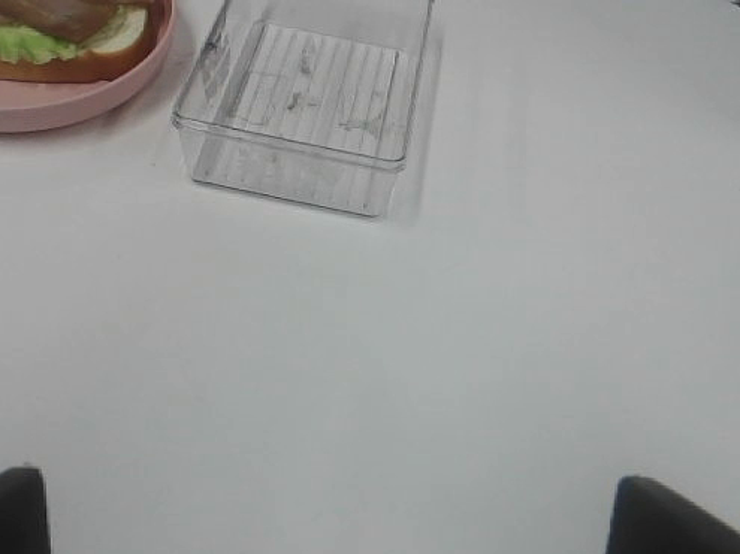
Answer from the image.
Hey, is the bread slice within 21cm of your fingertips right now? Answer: No.
